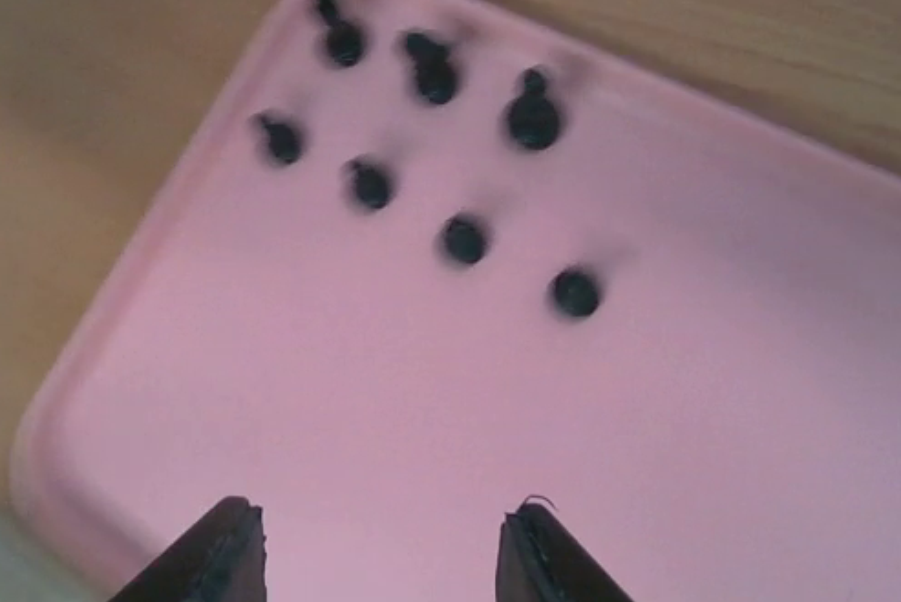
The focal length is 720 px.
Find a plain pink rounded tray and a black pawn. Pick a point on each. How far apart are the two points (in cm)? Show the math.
Plain pink rounded tray: pixel (741, 434), depth ≈ 20.3 cm
Black pawn: pixel (534, 119), depth ≈ 22.3 cm
Offset across the image ≈ 10.9 cm
Depth offset = 22.3 − 20.3 = 2.0 cm
Distance = √(offset across the image² + depth offset²) = √(10.9² + 2.0²) = 11.1 cm
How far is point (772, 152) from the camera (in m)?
0.210
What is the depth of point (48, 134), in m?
0.272
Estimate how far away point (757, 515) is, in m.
0.199
